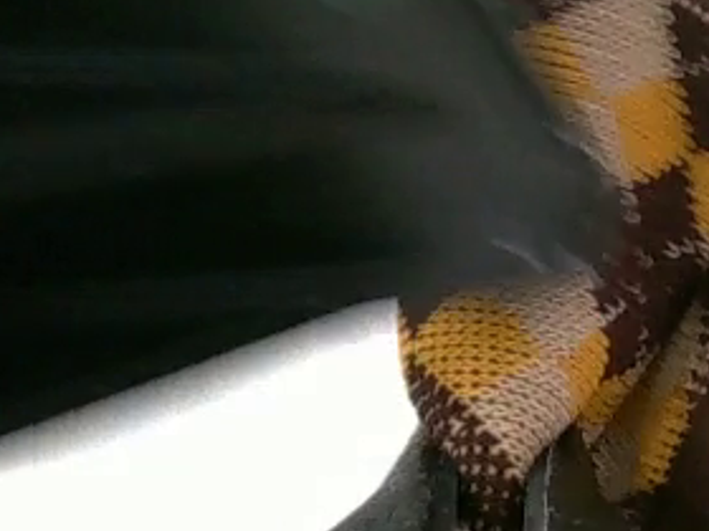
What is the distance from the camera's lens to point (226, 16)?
0.258 ft

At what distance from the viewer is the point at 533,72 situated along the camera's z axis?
9.3cm

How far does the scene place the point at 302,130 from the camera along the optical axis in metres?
0.09

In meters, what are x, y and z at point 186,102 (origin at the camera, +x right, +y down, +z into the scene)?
(-0.013, -0.012, 0.080)

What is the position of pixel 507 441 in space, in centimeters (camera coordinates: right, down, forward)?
(1.8, 2.1, 11.7)

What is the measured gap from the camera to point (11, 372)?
0.255 ft

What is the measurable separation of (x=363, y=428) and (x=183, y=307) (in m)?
0.10

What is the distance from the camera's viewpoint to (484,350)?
121mm

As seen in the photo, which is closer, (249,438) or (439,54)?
(439,54)

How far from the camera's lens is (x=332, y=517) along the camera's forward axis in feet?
0.62

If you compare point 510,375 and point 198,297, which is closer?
point 198,297

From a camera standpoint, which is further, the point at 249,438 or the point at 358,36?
the point at 249,438

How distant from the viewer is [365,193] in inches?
3.55

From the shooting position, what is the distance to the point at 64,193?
79 mm

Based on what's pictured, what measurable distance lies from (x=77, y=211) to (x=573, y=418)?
0.07 meters

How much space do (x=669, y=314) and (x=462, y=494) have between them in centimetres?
4.3

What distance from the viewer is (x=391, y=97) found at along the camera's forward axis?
0.282 feet

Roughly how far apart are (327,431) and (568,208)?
0.317 ft

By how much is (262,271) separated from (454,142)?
0.82 inches

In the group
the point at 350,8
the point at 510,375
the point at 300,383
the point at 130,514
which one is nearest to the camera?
the point at 350,8

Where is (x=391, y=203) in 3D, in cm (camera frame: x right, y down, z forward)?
(0.4, -0.6, 9.2)

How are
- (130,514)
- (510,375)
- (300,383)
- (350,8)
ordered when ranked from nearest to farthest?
(350,8)
(510,375)
(300,383)
(130,514)
